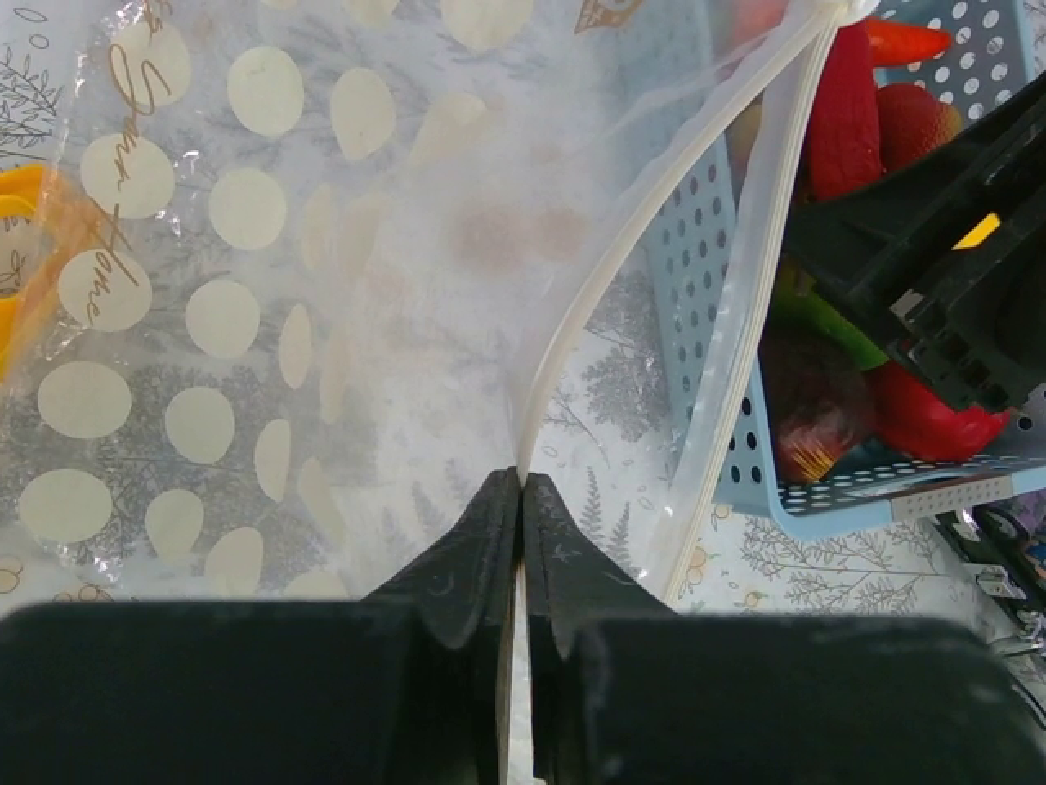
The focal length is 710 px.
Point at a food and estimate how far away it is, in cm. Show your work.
Position in the image: (818, 391)
Edge pixels: (808, 332), (829, 469)
Span in the image = √((829 − 808)² + (469 − 332)²) = 139 px
True span ≈ 6.6 cm
Depth = focal length × true span ÷ span in the image = 710 × 6.6 ÷ 139 = 33.7 cm
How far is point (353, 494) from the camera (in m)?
0.32
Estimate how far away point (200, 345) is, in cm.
29.9
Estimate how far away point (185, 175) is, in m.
0.30
